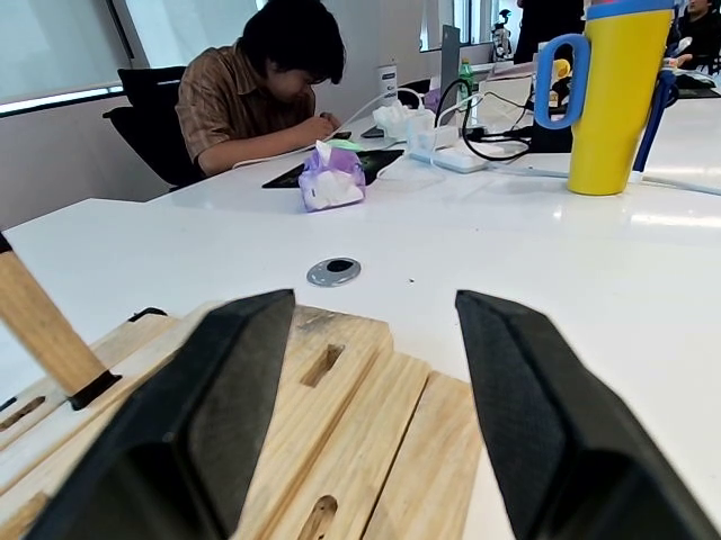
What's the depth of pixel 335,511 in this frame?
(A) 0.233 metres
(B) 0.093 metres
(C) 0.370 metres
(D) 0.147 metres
(D)
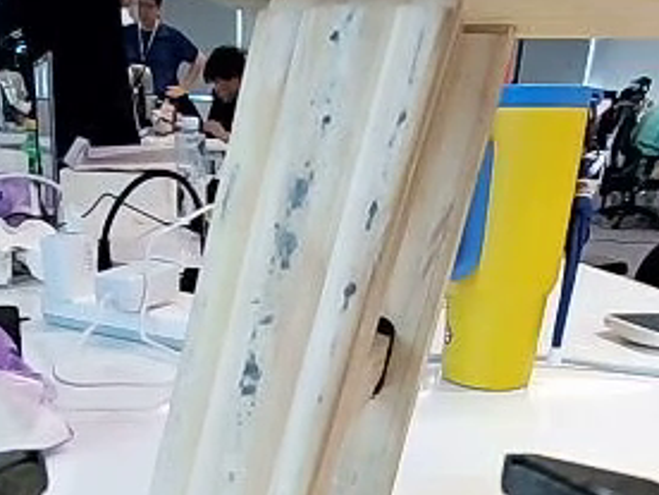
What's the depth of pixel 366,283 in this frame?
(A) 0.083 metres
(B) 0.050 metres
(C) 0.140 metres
(C)
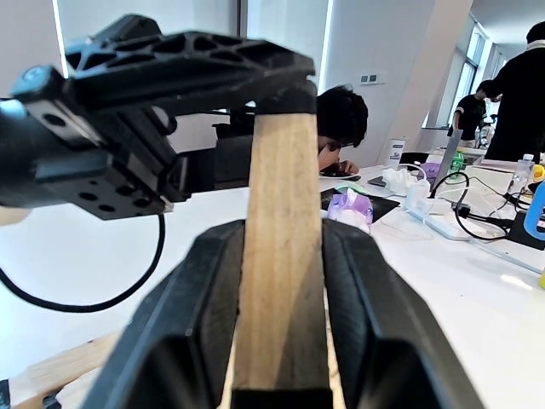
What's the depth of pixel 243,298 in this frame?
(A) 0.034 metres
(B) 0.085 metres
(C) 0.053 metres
(B)
